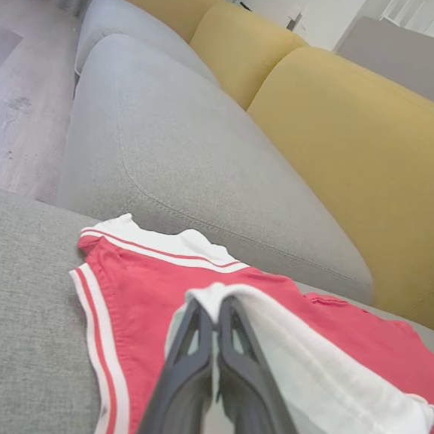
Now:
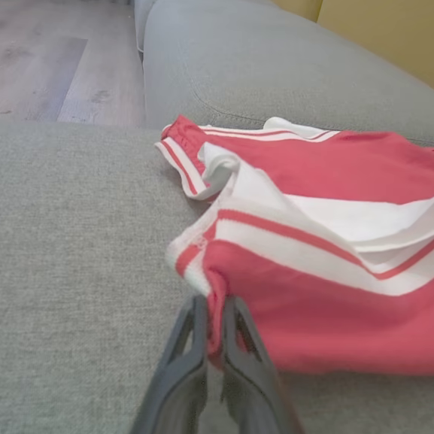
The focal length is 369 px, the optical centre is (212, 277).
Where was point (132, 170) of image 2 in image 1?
[38, 292]
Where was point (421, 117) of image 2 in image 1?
[314, 241]
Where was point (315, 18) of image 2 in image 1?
[246, 106]
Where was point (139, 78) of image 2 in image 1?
[68, 97]
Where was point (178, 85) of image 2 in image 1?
[107, 146]
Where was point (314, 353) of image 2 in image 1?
out of view
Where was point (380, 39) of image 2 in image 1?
[296, 148]
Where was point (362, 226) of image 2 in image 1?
hidden
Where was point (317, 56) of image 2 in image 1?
[242, 156]
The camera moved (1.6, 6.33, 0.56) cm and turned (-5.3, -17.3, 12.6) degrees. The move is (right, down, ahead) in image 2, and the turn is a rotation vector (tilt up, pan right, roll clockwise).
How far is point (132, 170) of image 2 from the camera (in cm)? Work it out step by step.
Same point in image 1: (38, 292)
Lens distortion: small
Without the rotation = (38, 292) rotated by (5.3, 17.3, -12.6) degrees = (163, 281)
Disparity in y = 281 - 170 = 111 px
Pixels from centre = 281 - 277 = 4 px
Depth = (focal length * move down - pixels from centre * move ahead) / disparity = (369 * 6.33 - 4 * 0.56) / 111 = (2335.77 - 2.24) / 111 = 2333.53 / 111 = 21.0 cm
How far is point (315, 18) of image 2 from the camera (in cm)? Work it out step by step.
Same point in image 1: (246, 106)
Lens distortion: too large to triangulate
Depth: about 131.8 cm
